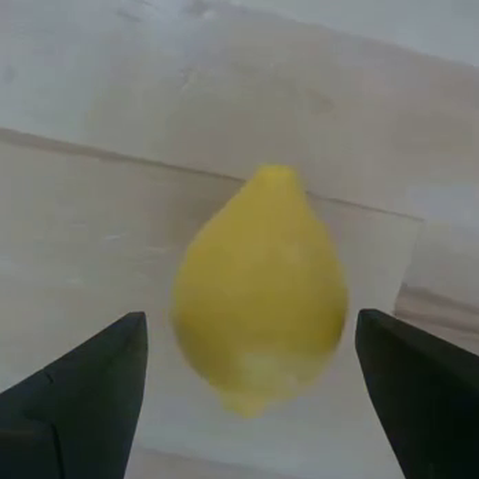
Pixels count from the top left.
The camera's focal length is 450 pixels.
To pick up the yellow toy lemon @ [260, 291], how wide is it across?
4.1 centimetres
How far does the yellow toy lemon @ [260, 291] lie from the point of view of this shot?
9.6 centimetres
